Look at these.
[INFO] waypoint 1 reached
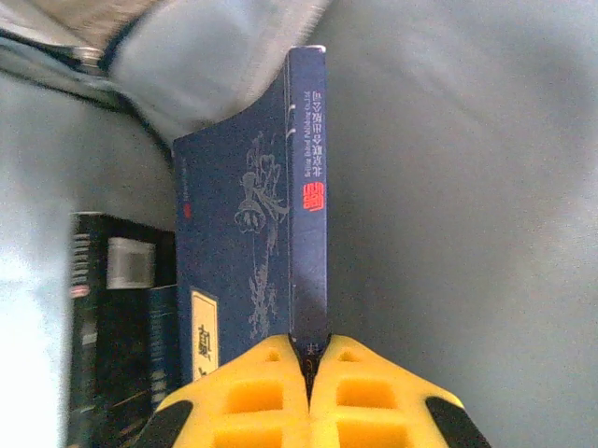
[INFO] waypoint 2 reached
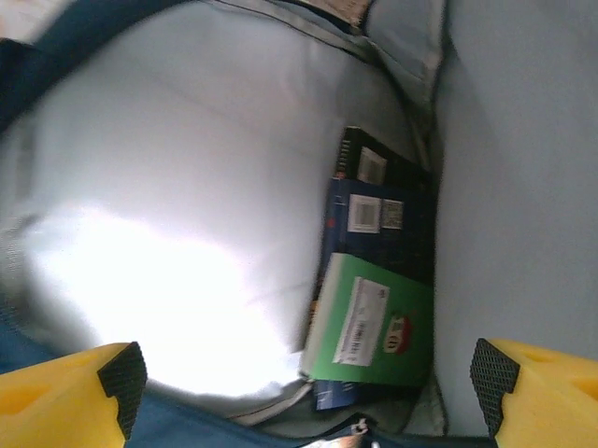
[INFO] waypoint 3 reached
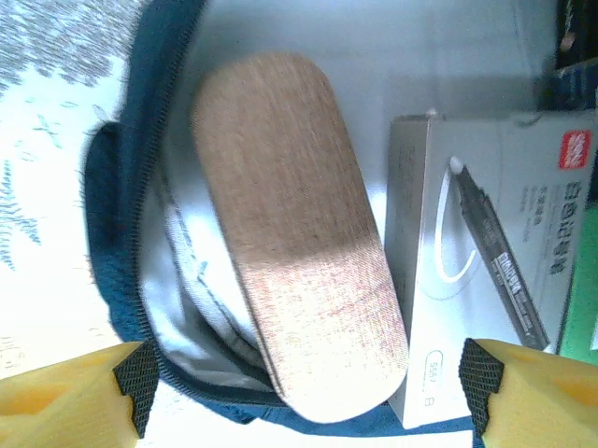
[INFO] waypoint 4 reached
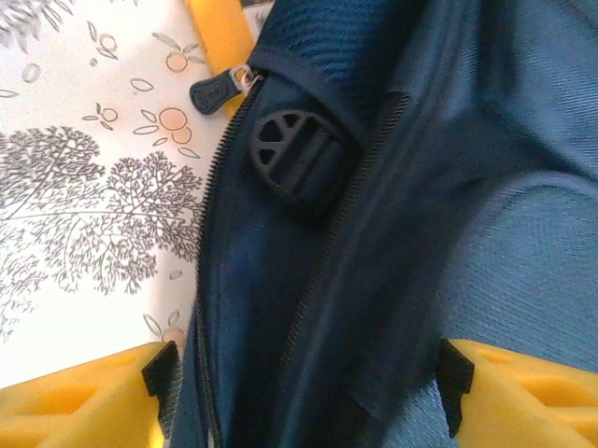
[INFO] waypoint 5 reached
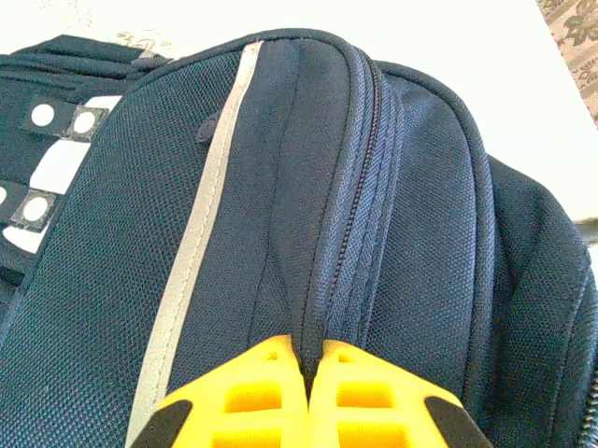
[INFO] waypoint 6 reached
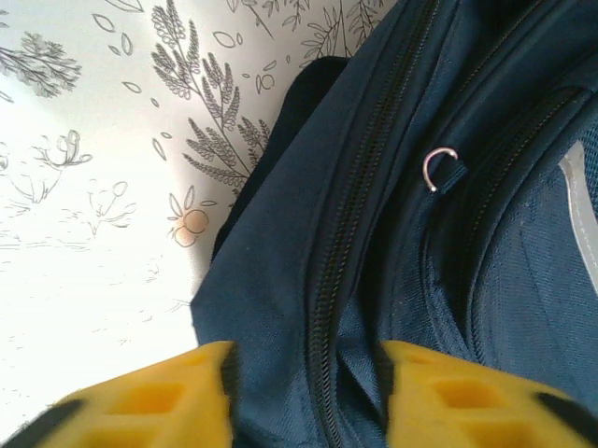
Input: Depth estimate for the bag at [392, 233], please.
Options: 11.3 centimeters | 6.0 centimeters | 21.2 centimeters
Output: 11.3 centimeters
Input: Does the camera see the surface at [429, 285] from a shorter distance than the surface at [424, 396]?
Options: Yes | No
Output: No
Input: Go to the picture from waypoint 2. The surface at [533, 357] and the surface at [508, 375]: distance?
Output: 0.7 centimeters
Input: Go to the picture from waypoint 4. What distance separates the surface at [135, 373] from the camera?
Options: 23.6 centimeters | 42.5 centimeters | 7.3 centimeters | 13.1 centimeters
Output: 7.3 centimeters
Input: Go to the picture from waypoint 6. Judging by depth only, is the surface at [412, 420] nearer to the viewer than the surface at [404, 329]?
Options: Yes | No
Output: Yes
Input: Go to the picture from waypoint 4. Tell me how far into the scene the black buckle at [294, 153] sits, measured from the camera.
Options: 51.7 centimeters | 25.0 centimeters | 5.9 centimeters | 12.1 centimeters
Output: 12.1 centimeters
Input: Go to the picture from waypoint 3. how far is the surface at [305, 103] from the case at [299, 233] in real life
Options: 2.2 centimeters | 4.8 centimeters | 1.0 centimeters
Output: 4.8 centimeters
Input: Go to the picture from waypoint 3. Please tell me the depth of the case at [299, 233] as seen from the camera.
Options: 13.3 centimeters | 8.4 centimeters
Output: 13.3 centimeters
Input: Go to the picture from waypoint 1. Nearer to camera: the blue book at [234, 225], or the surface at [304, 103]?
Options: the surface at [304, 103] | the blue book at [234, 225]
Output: the surface at [304, 103]
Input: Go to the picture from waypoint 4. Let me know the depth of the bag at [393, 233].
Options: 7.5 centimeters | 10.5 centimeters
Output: 10.5 centimeters
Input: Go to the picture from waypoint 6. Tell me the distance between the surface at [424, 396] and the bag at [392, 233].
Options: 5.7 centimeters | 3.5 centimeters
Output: 5.7 centimeters
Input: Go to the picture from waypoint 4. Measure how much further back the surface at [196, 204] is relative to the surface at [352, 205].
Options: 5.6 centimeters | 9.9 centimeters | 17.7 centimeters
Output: 5.6 centimeters
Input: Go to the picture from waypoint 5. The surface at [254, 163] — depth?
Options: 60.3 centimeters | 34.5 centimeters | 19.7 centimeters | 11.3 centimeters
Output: 11.3 centimeters
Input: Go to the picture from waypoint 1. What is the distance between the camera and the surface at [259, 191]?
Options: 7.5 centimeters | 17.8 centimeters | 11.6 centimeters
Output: 11.6 centimeters
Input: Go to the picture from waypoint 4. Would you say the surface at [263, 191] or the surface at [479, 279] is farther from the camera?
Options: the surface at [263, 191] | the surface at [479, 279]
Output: the surface at [263, 191]
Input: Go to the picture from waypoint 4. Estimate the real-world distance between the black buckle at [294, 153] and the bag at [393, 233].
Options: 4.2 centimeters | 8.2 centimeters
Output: 4.2 centimeters
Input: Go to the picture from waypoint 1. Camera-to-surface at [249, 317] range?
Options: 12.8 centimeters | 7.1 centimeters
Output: 12.8 centimeters
